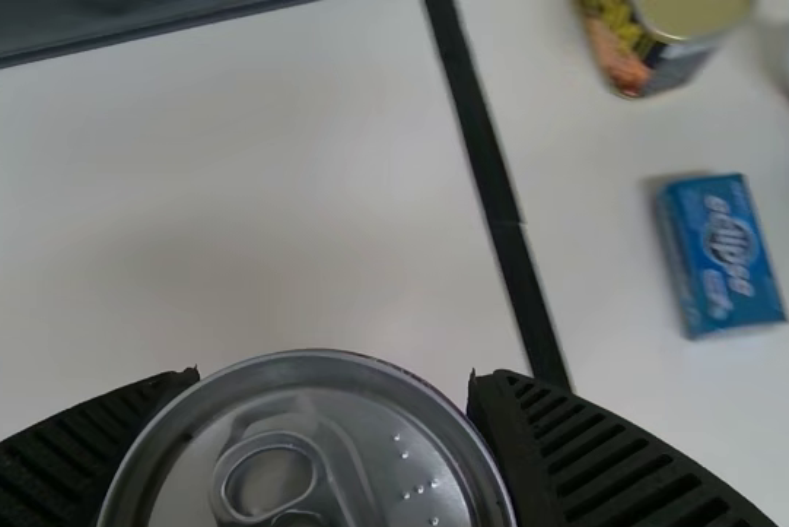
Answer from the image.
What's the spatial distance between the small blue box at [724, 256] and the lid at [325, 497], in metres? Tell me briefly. Around 0.266 m.
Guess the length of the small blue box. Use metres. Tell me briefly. Roughly 0.078 m at its longest.
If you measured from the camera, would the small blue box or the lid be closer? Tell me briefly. The lid, I think.
